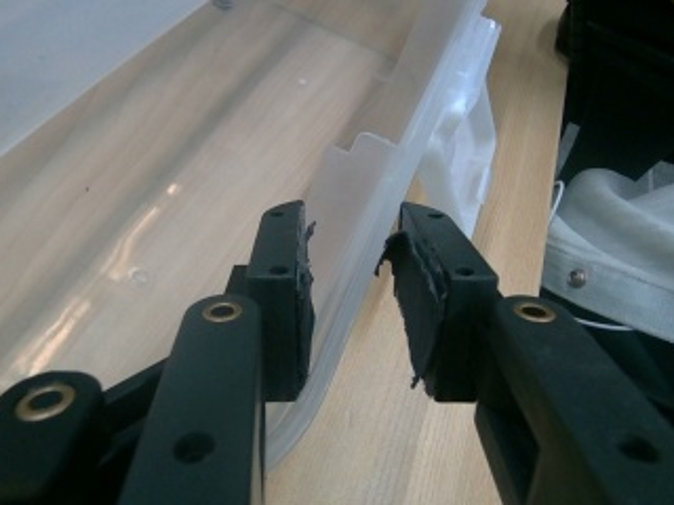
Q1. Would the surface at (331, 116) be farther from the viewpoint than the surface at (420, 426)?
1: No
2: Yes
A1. 2

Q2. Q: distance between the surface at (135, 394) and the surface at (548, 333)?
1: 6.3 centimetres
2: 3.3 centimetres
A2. 1

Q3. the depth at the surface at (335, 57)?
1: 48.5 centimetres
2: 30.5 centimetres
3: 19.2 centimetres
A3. 2

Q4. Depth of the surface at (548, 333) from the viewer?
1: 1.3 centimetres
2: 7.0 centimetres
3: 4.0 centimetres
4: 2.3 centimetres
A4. 2

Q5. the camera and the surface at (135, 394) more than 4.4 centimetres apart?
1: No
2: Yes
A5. 2

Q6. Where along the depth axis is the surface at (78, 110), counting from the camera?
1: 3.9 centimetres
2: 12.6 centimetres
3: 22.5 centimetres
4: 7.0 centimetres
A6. 3

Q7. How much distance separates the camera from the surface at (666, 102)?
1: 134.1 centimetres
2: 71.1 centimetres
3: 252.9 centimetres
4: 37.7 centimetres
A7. 4

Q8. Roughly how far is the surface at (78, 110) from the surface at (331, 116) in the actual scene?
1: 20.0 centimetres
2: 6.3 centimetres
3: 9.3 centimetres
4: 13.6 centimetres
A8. 4

